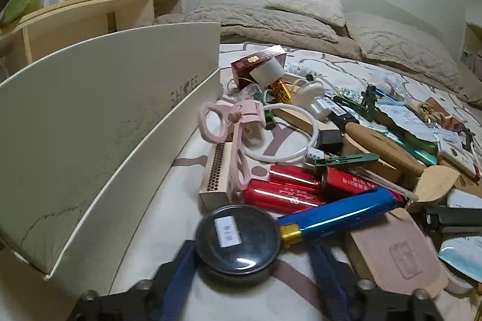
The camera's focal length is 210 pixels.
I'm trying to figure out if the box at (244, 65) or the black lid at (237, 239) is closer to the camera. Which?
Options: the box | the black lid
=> the black lid
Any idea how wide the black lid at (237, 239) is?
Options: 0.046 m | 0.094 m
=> 0.046 m
